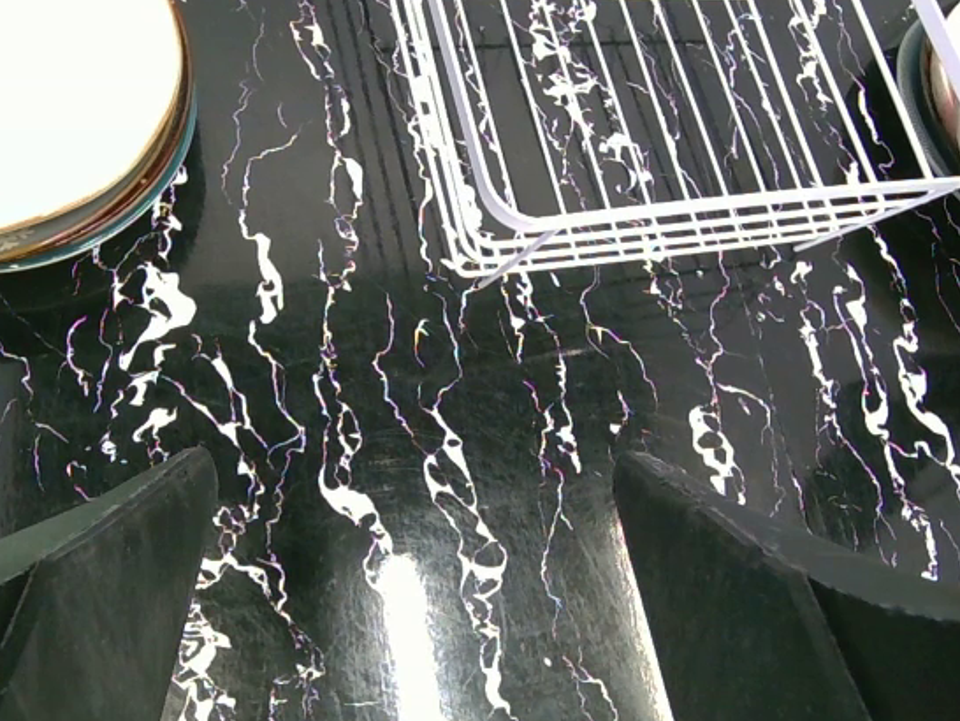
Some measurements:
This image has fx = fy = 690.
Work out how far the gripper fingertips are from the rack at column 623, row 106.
That's about 0.400 metres.
